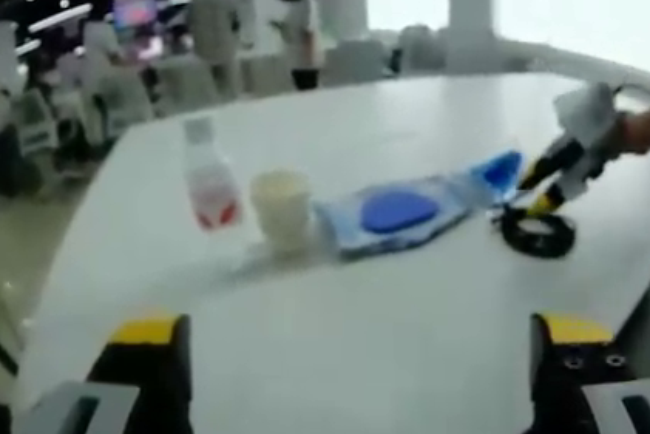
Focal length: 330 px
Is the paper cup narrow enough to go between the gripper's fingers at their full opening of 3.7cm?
No.
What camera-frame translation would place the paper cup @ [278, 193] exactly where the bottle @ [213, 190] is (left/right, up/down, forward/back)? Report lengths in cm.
Left by 5.7cm; up by 0.4cm; back by 4.0cm.
